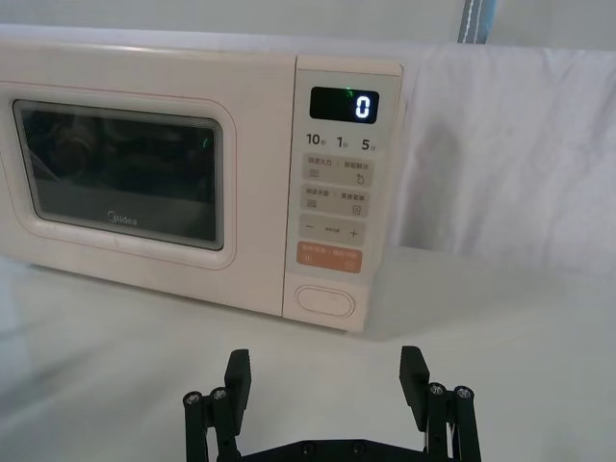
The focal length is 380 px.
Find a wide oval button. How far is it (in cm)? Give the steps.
Position in the image: (325, 299)
Edge pixels: (294, 294), (354, 307)
Size in pixels = sqrt((354 - 294)**2 + (307 - 294)**2) = 61 px
True size ~ 5.8 cm
Distance = focal length * true size / size in pixels = 380 * 5.8 / 61 = 36.1 cm
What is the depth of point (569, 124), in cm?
56.3
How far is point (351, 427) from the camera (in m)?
0.283
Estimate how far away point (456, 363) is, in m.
0.358
